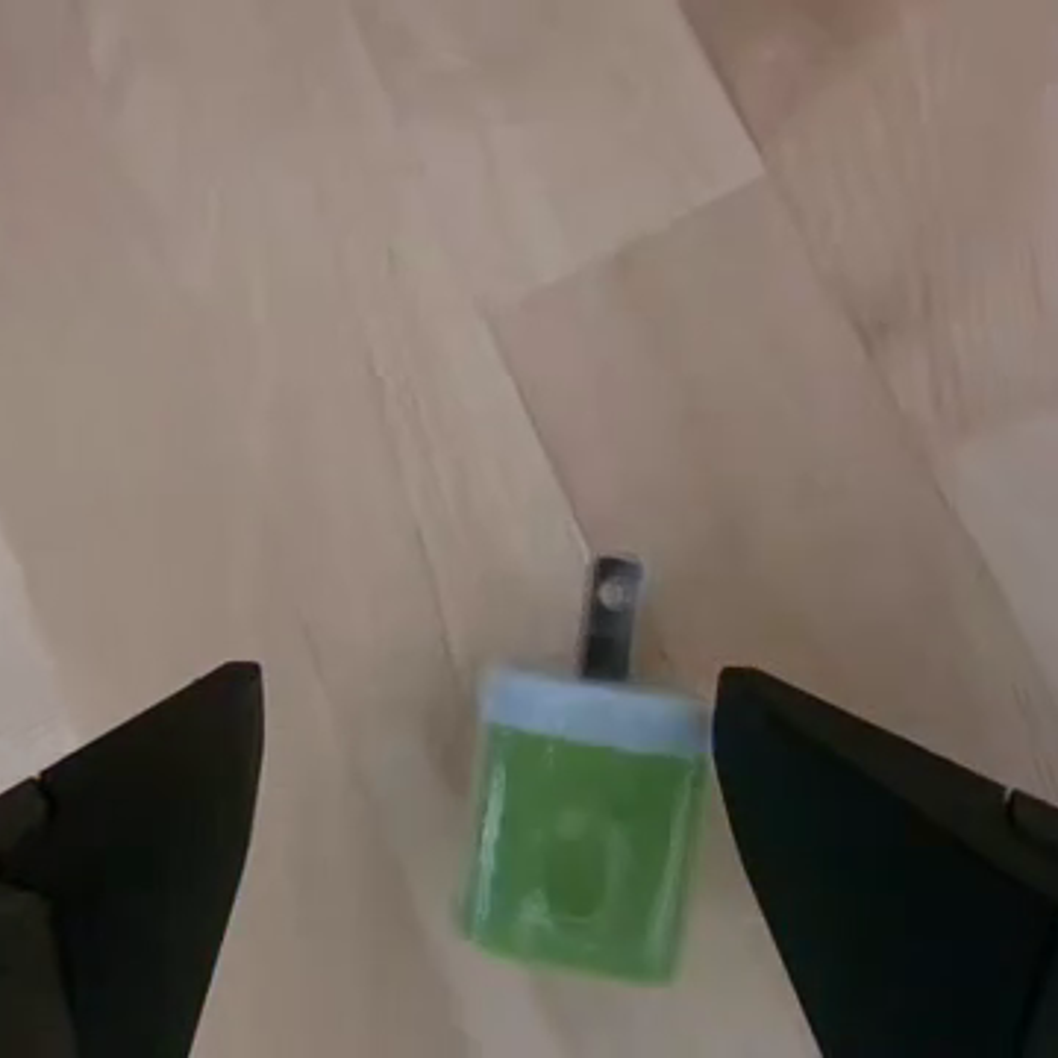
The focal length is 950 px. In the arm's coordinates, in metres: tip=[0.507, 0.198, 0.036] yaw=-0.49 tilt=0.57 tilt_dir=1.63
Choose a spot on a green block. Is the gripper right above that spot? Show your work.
Green block: at (595, 747)
Spot straight below the gripper: (521, 697)
Offset right in the image ~ 0.010 m
Offset up in the image ~ -0.007 m
Image right, in the arm's axes = (cos(yaw), sin(yaw)) = (cos(-0.49), sin(-0.49)) = (0.882, -0.471)
Image up, in the arm's axes = (-sin(yaw), cos(yaw)) = (0.471, 0.882)
Move = offset right * image right + offset up * image up = 0.010 * (0.882, -0.471) + (-0.007) * (0.471, 0.882) = (0.006, -0.011) m
Target = tip + move = (0.507, 0.198) + (0.006, -0.011) = (0.513, 0.187) m
Length of the move = sqrt(0.006**2 + (-0.011)**2) = 0.013 m
Lined up (within 0.02 m)? 0.013 < 0.02, so yes
